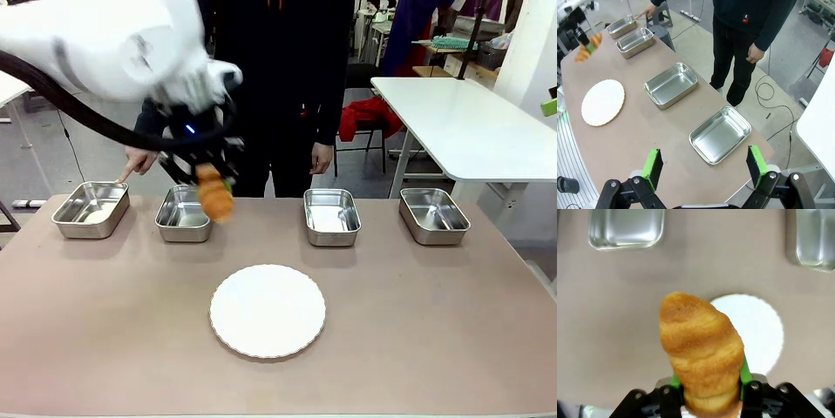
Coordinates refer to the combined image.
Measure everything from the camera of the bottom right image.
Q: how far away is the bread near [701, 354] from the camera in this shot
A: 106 millimetres
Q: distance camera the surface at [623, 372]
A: 379 millimetres
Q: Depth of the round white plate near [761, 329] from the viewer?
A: 366 millimetres
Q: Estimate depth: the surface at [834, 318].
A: 396 millimetres
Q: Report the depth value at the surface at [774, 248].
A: 329 millimetres
